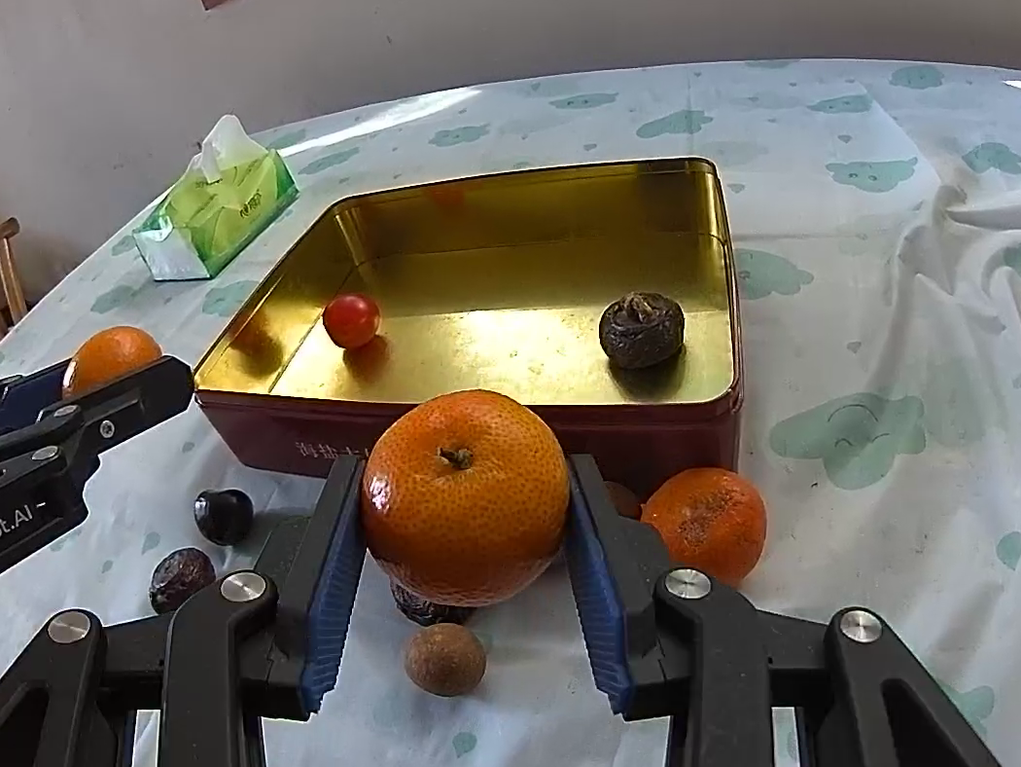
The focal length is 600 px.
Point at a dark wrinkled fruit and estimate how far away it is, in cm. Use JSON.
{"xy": [642, 327], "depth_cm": 24.3}
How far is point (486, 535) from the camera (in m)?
0.094
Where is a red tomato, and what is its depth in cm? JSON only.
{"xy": [350, 318], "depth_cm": 31.4}
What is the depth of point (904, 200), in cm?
28.1
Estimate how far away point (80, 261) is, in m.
1.675
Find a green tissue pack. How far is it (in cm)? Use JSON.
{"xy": [236, 186], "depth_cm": 48.2}
